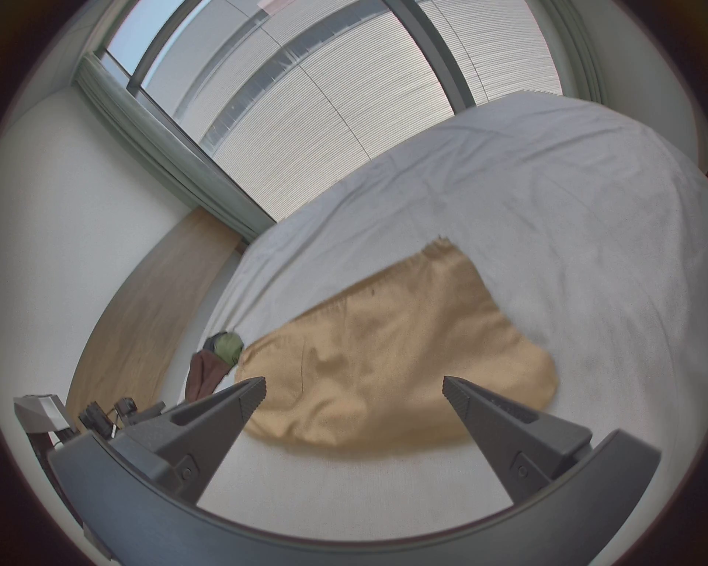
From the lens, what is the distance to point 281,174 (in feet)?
3.338

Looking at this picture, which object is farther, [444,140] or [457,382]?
[444,140]

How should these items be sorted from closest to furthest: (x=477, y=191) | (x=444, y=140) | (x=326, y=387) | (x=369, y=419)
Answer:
1. (x=369, y=419)
2. (x=326, y=387)
3. (x=477, y=191)
4. (x=444, y=140)

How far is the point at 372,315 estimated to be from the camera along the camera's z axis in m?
0.268

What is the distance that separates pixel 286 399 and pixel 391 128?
1.195m

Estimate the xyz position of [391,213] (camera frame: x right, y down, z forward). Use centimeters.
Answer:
(8.5, -15.7, 41.6)

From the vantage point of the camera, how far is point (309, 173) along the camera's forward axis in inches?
40.14

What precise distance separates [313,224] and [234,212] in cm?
76.9

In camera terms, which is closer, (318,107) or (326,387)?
(326,387)

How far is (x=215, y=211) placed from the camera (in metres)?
1.040

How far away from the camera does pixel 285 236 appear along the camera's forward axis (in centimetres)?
81.5

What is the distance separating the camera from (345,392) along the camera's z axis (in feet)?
0.663

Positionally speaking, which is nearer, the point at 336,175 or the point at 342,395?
the point at 342,395

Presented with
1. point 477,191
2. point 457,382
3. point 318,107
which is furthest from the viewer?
point 318,107

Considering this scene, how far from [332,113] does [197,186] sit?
2.995 ft

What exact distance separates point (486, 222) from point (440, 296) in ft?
0.513

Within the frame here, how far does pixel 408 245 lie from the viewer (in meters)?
0.323

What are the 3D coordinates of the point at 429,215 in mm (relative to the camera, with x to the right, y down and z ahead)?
(143, -129, 338)

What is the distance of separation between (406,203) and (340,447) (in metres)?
0.447

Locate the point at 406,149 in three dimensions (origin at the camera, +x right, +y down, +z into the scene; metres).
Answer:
(0.218, -0.546, 0.667)

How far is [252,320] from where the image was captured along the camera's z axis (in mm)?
523

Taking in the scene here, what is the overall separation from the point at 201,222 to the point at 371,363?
1375 millimetres

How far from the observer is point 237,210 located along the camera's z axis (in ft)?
3.494
